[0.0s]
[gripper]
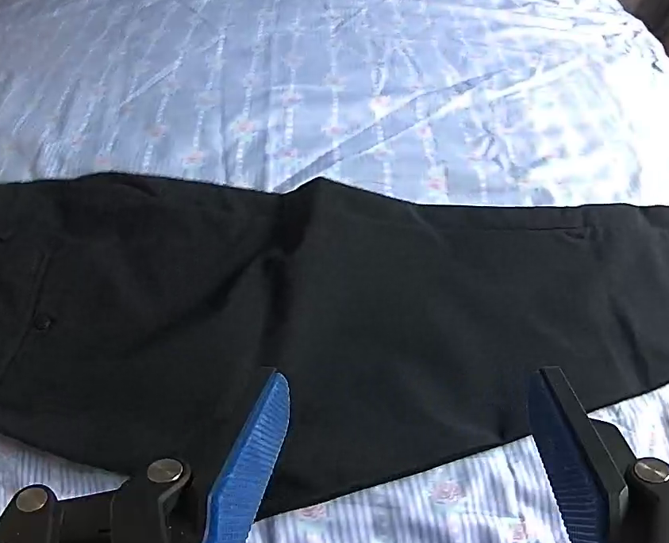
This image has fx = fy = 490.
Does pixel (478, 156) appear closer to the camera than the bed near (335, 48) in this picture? Yep
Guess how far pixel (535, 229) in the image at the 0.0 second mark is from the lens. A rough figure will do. Approx. 458 mm
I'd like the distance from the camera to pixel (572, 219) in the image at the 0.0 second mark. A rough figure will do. Approx. 468 mm
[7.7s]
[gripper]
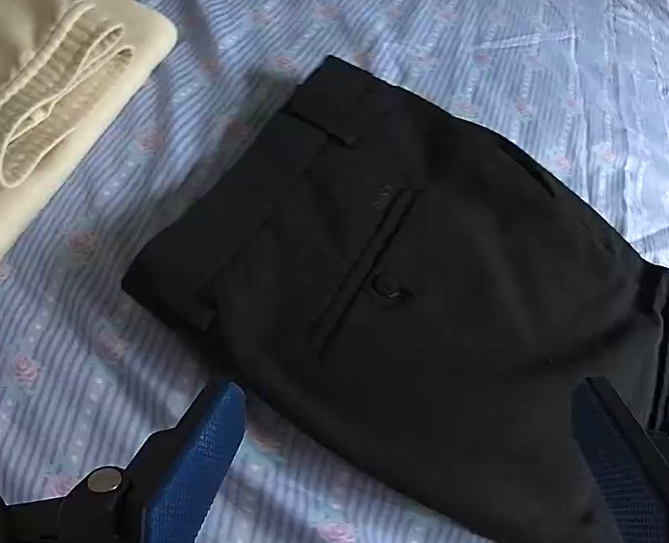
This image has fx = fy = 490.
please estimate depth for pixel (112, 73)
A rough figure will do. Approx. 277 mm
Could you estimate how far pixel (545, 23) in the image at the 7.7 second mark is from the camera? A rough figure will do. Approx. 501 mm
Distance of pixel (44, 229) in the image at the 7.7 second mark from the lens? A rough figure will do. Approx. 272 mm
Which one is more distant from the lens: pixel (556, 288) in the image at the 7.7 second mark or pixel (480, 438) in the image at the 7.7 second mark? Pixel (556, 288) in the image at the 7.7 second mark
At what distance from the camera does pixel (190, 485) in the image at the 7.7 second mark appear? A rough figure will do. Approx. 82 mm
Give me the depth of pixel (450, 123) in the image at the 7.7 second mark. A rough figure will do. Approx. 353 mm
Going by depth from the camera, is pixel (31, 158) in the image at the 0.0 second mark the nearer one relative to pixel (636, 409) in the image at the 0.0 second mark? Nope
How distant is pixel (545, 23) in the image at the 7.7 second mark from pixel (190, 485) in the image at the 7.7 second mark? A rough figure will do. Approx. 611 mm
